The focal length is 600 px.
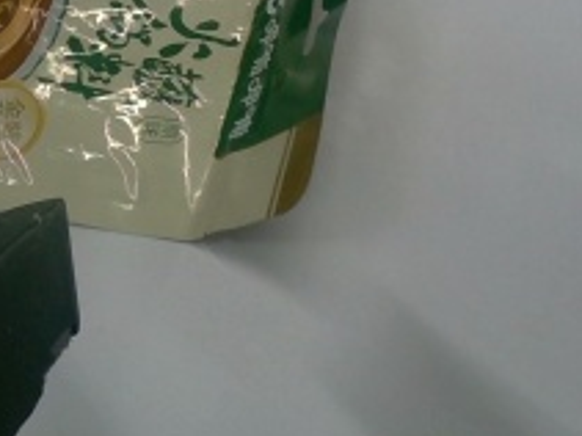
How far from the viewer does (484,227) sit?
0.539 feet

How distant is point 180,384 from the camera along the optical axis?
0.510 feet

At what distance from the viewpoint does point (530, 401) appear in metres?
0.141

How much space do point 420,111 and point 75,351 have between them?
0.402ft

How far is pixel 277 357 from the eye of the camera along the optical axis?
0.509 feet

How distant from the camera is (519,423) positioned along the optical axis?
0.139 m

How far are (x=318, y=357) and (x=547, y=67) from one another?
0.117 metres

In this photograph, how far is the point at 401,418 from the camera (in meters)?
0.144

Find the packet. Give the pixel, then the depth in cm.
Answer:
(131, 51), 20.4 cm

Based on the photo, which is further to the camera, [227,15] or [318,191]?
[227,15]

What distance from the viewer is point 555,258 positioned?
15.7 cm

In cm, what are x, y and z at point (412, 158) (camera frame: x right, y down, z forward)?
(3.6, -1.8, 17.9)

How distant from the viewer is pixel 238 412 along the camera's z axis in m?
0.150

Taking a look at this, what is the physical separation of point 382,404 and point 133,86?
0.125 metres

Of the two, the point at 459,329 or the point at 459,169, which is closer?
the point at 459,329

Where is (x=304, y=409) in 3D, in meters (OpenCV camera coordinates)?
(0.003, 0.046, 0.148)

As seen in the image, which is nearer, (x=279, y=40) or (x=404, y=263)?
(x=404, y=263)

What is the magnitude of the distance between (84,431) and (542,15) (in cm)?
19.0
